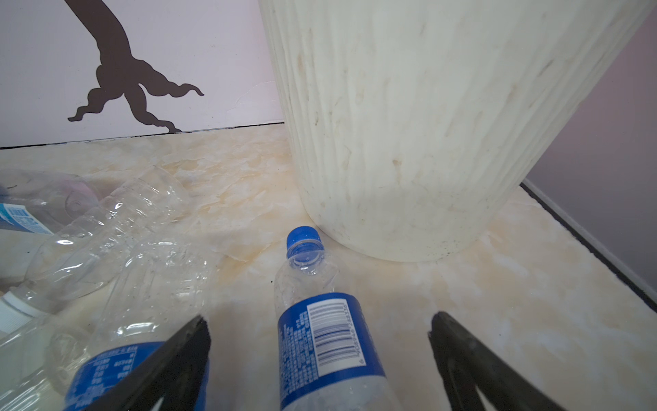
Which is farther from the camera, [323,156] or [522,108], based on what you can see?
[323,156]

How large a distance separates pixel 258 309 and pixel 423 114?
18.0 centimetres

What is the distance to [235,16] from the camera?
373 millimetres

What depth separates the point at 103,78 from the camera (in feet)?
1.320

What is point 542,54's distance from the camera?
3.84 inches

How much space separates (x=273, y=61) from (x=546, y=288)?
10.91 inches

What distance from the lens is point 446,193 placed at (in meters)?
0.153

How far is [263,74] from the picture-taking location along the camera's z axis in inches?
16.68

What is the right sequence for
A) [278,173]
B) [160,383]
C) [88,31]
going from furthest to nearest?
[88,31] → [278,173] → [160,383]

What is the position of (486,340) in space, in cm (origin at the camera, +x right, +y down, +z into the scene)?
(12.1, 9.8, 16.8)

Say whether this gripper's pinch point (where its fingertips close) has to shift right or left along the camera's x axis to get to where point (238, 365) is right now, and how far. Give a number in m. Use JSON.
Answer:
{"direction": "left", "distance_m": 0.059}

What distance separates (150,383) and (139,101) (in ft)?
1.679

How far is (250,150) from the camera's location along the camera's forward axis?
0.367 m

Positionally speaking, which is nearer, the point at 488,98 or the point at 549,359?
the point at 488,98

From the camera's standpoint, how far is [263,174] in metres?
0.323

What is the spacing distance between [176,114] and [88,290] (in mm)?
336

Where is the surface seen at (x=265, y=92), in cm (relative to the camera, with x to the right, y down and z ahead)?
(-10.4, -18.7, 44.2)

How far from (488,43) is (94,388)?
0.224 meters

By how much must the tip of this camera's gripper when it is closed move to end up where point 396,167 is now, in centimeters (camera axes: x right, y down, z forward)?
(4.7, -6.8, 5.0)

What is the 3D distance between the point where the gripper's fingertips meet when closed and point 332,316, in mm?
40

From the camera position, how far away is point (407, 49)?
4.01 inches

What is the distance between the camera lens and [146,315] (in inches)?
7.58

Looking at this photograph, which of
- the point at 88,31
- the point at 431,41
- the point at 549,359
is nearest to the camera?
the point at 431,41

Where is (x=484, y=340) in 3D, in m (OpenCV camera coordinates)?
(0.120, 0.097, 0.168)

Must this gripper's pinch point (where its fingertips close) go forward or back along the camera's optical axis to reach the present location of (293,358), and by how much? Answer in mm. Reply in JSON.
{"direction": "forward", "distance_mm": 29}

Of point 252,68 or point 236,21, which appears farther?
point 252,68

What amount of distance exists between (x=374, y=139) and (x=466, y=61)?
0.054m
